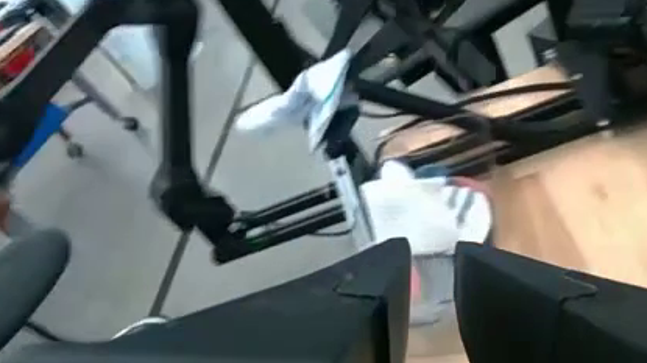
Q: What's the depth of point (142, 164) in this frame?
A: 378.1 cm
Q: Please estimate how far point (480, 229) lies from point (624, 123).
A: 23.6 cm
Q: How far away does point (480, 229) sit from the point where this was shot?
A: 51.7 cm
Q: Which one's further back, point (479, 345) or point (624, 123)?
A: point (624, 123)
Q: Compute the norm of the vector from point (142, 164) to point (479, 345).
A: 392.4 cm
